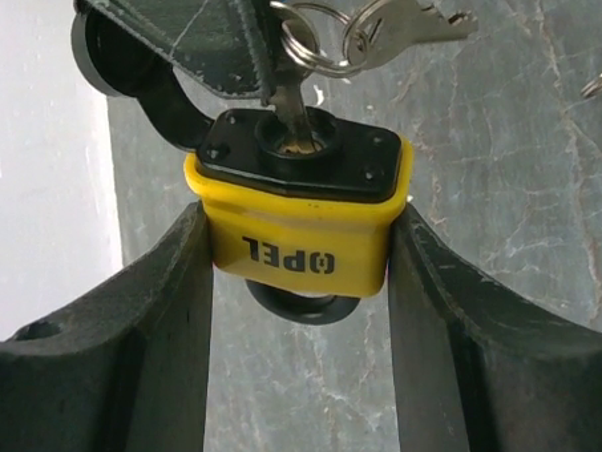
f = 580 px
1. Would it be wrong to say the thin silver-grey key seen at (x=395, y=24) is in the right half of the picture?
no
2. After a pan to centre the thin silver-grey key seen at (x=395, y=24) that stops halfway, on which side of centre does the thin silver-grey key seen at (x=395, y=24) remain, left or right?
right
